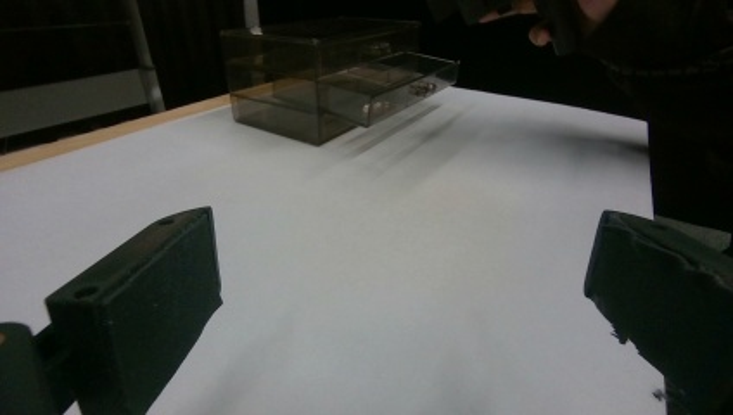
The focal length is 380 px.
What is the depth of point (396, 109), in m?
0.396
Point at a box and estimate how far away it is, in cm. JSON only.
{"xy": [324, 75], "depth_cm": 37.2}
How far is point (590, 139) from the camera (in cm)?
43.7
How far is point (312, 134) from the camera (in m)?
0.397
